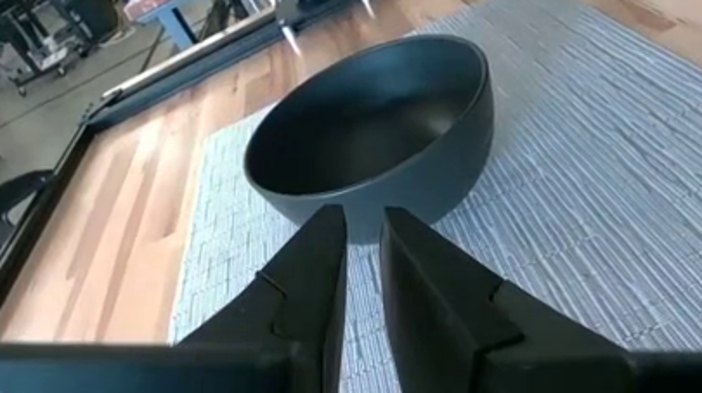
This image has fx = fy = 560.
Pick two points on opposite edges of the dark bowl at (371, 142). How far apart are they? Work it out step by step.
True span ~ 13.8 cm
Opposite edges: (251, 185), (493, 104)
Apparent span = sqrt((493 - 251)**2 + (185 - 104)**2) = 255 px
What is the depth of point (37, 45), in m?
4.433
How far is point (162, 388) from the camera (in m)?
0.035
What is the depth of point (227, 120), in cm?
61.2
